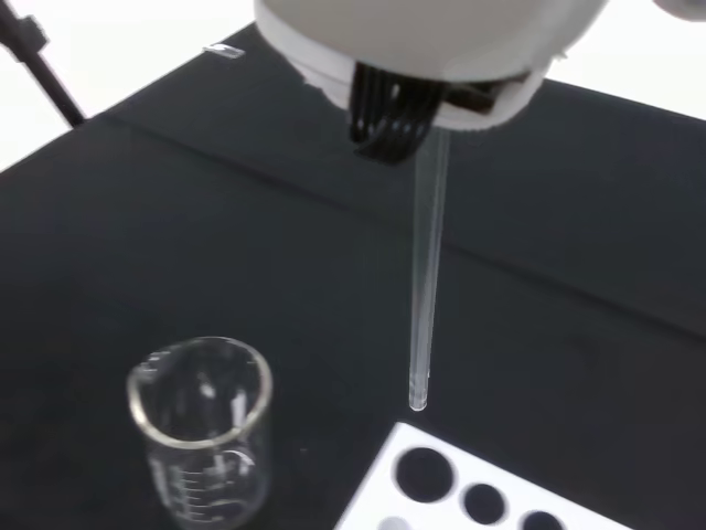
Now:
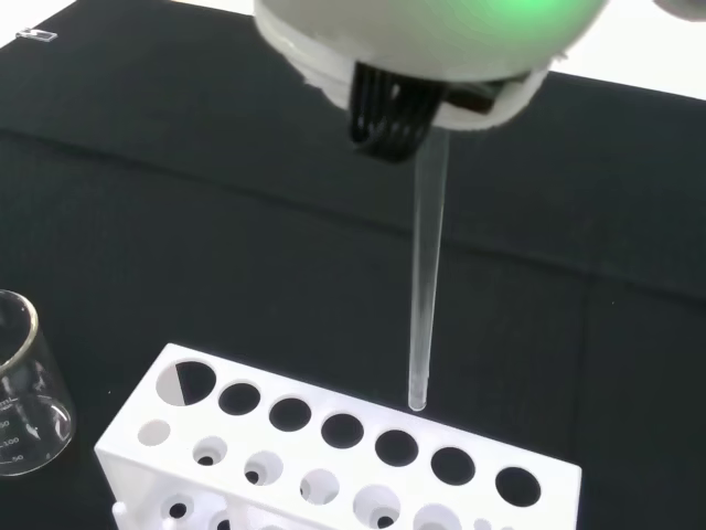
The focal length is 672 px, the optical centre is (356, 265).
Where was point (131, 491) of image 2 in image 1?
out of view
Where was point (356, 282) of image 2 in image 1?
[561, 360]
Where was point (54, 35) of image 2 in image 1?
[241, 52]
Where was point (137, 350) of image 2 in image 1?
[330, 407]
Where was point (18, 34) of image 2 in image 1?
[205, 48]
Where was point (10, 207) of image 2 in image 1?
[200, 230]
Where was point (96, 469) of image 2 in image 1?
out of view
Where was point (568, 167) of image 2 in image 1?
out of view
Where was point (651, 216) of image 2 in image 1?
out of view
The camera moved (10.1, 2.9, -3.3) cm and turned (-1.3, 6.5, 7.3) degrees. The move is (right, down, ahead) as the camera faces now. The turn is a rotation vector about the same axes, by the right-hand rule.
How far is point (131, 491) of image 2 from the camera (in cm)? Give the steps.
In image 1: out of view, so can't triangulate
Depth ≈ 38.1 cm
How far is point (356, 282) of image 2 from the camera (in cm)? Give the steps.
In image 1: (561, 360)
Lens distortion: small
Without the rotation = (561, 360) rotated by (1.3, -6.5, -7.3) degrees = (489, 321)
Shift in x = 489 - 356 = 133 px
Pixels from centre = 489 - 356 = 133 px
Depth = (focal length · move right - pixels from centre · move ahead) / shift = (672 · 10.1 - 133 · (-3.3)) / 133 = (6787.2 - (-438.9)) / 133 = 7226.1 / 133 = 54.3 cm
